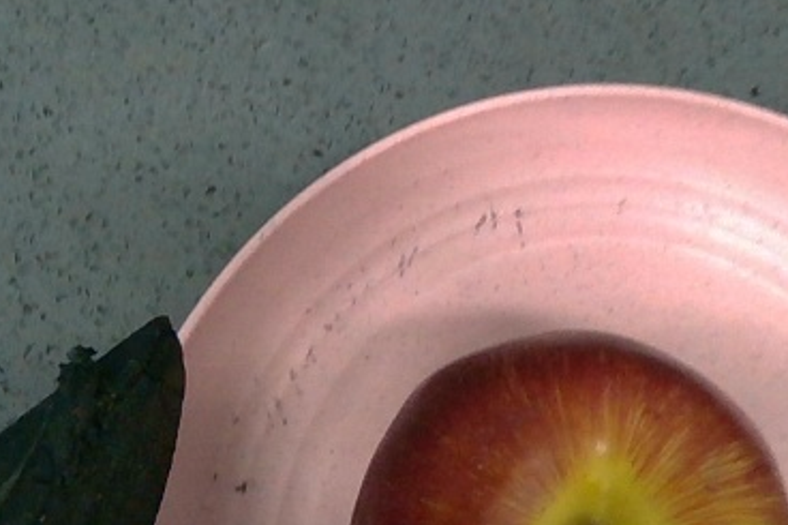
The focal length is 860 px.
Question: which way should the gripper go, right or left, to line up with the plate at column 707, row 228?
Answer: Right.

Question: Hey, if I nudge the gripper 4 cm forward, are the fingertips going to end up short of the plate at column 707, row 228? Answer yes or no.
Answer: Yes.

